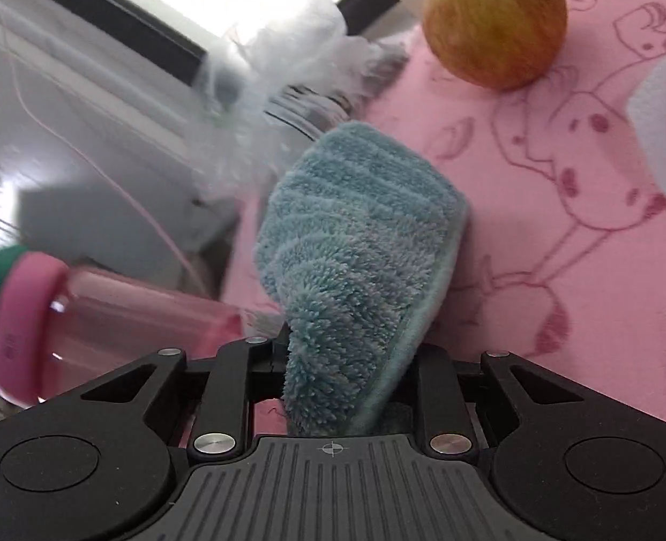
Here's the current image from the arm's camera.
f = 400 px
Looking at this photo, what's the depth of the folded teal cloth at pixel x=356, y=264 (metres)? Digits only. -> 0.096
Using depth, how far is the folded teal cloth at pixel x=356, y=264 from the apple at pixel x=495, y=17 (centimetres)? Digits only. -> 13.4
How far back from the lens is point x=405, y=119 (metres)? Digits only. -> 0.247
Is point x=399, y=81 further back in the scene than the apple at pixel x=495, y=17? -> yep
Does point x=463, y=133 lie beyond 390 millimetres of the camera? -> nope
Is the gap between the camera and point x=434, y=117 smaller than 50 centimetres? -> yep
